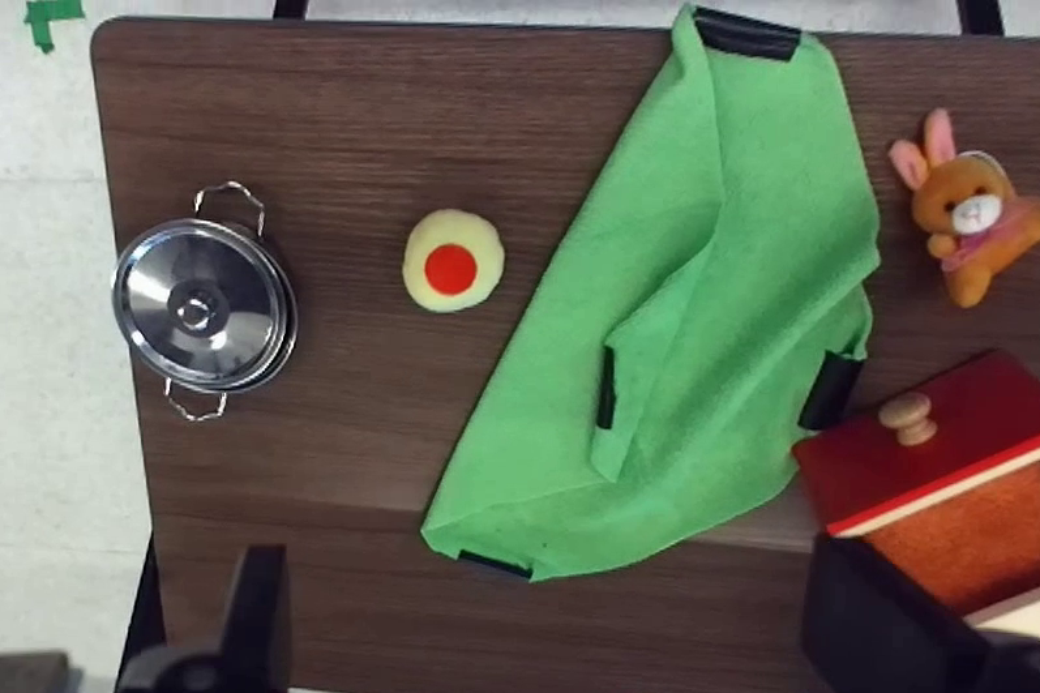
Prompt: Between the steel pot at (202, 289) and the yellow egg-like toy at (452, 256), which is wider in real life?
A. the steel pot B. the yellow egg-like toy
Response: A. the steel pot

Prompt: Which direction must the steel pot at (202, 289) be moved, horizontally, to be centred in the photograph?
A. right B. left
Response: A. right

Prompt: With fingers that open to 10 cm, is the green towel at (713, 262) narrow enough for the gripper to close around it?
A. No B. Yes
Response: A. No

